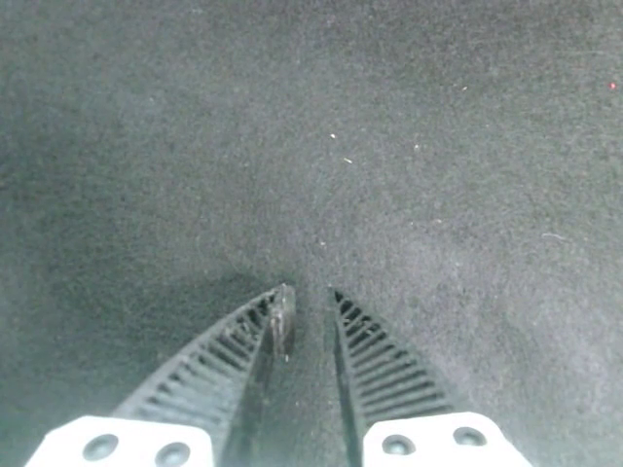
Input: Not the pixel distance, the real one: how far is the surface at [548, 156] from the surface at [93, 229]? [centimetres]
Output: approx 15.4 centimetres
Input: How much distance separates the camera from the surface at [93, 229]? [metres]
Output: The surface at [93, 229] sits about 0.148 metres away.
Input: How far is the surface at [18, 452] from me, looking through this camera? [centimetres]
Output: That's 14.0 centimetres.
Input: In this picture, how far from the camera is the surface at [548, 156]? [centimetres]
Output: It's roughly 14.9 centimetres from the lens.
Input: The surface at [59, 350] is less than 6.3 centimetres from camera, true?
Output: No
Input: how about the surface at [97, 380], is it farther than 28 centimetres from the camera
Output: No
